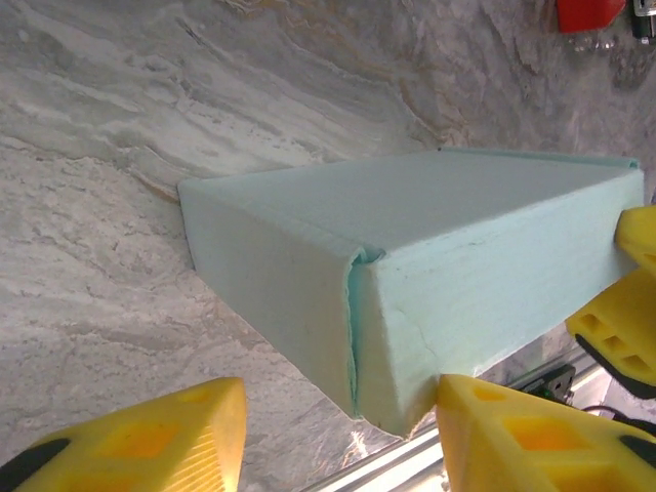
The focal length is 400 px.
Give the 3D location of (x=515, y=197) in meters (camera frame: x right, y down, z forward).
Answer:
(0.053, -0.014, 0.117)

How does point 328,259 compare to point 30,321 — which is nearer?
point 328,259

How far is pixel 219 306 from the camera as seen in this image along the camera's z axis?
0.578 feet

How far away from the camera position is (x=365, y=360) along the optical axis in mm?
84

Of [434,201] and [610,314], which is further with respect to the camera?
[610,314]

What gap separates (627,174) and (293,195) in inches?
4.89

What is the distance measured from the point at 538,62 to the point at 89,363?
0.315 meters

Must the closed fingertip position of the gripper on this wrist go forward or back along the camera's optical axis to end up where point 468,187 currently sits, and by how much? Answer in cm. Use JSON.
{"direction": "forward", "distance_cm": 3.8}

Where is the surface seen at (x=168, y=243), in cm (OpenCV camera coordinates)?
(-6.3, -0.1, 15.5)

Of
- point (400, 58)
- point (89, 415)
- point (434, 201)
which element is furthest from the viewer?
point (400, 58)

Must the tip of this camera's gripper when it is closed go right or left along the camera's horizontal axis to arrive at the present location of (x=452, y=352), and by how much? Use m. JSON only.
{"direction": "right", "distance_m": 0.027}

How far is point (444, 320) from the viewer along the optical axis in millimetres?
90

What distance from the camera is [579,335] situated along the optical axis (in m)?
0.185

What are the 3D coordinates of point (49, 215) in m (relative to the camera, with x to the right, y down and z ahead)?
(-0.092, -0.010, 0.129)

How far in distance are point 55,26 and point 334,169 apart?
0.338 feet

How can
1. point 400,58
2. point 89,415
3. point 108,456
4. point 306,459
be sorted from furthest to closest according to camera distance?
point 306,459
point 400,58
point 89,415
point 108,456

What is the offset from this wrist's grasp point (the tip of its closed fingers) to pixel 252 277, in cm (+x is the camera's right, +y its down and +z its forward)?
(-2.4, -2.6, 2.3)

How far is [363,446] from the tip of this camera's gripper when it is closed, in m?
0.206

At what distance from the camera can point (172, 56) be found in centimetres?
13.8

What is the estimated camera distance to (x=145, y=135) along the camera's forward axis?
14.0 centimetres

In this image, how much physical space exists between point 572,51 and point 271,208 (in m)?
0.306

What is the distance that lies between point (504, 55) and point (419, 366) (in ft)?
0.778

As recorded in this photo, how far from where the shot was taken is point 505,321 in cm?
10.8

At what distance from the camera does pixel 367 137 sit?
20.1 centimetres

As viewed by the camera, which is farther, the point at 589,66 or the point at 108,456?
the point at 589,66

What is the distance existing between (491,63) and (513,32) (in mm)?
27

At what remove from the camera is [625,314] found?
171mm
